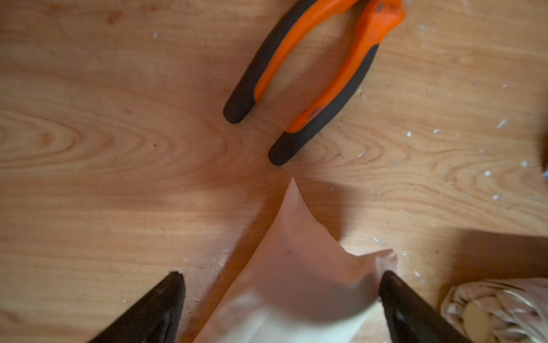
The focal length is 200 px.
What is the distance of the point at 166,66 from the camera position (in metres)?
0.121

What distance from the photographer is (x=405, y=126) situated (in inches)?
5.04

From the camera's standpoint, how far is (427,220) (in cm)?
13.8

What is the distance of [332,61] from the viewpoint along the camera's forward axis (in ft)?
0.398

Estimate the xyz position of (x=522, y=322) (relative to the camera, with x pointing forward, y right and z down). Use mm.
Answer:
(100, 127, 72)

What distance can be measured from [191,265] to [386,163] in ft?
0.472

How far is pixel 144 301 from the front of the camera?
7.7 centimetres

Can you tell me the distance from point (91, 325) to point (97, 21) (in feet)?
0.590

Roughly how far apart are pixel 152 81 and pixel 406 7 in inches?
6.22

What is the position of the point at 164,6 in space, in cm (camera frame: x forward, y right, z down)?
(11.6, -6.2, -8.8)

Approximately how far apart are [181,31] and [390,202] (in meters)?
0.165

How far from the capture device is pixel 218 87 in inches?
4.85

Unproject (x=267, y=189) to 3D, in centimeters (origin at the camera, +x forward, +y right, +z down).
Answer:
(13.2, -0.4, 1.1)

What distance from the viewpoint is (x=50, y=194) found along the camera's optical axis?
0.131 m

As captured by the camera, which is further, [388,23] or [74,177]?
[74,177]

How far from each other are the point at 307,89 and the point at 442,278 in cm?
15.9

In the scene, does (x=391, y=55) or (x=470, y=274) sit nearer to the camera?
(x=391, y=55)

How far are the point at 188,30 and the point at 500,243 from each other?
24.8 cm

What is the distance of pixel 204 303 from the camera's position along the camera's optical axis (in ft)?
0.470

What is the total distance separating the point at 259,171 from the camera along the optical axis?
0.131m
